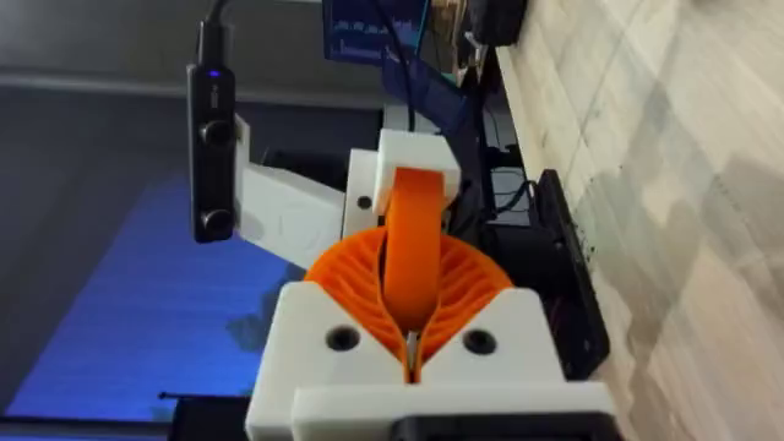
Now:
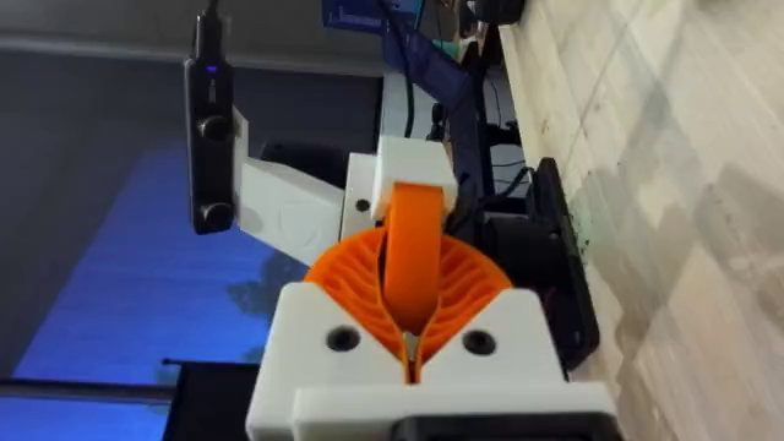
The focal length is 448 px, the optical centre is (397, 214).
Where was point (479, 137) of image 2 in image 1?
[480, 158]
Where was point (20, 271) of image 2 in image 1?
[17, 304]
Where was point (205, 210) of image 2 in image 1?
[205, 217]
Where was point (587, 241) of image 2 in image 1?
[592, 249]
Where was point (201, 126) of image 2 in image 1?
[203, 131]
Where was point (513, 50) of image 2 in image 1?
[511, 70]
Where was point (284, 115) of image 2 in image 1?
[286, 147]
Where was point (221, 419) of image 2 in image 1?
out of view
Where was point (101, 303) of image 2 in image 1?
[97, 336]
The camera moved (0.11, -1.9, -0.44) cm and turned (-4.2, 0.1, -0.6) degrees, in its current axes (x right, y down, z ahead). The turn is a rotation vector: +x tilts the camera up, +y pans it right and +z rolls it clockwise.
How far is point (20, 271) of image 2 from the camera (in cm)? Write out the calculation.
In image 1: (17, 304)
Lens distortion: small
With the camera's turn undone = (17, 304) rotated by (4.2, -0.1, 0.6) degrees = (19, 266)
Shift in y = 266 - 271 = -5 px, too small to triangulate
Estimated depth ≈ 212.6 cm
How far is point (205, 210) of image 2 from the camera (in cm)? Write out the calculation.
In image 1: (205, 217)
Lens distortion: small
With the camera's turn undone = (205, 217) rotated by (4.2, -0.1, 0.6) degrees = (204, 182)
Shift in y = 182 - 210 = -28 px
Pixels from centre = 182 - 214 = -32 px
Depth = (focal length * move down - pixels from centre * move ahead) / shift = (448 * (-1.9) - (-32) * (-0.44)) / (-28) = (-851.2 - 14.08) / (-28) = -865.28 / (-28) = 30.9 cm
